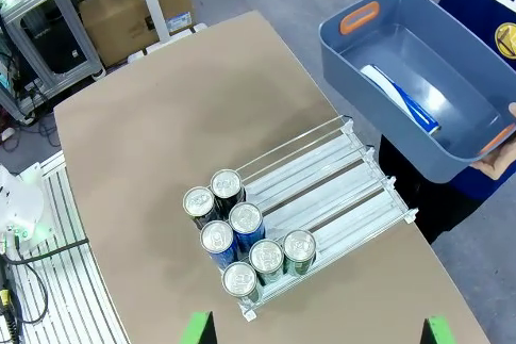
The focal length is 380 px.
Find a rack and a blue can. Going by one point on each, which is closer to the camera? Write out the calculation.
Rack: pixel (320, 183), depth ≈ 76.2 cm
Blue can: pixel (217, 236), depth ≈ 57.2 cm
Comparison: 57.2 < 76.2
Answer: blue can
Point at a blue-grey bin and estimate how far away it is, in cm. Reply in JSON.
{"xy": [399, 32], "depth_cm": 57.3}
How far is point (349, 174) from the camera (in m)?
0.769
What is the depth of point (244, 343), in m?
0.659
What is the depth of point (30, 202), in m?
0.778
